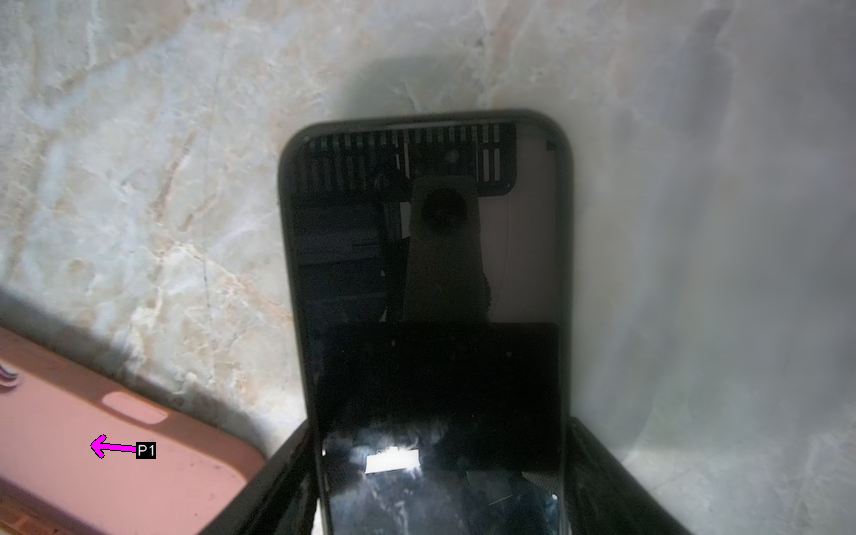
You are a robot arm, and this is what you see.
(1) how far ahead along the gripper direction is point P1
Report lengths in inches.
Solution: 0.6 inches
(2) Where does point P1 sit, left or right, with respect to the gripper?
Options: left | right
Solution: left
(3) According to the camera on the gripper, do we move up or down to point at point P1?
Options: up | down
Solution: down
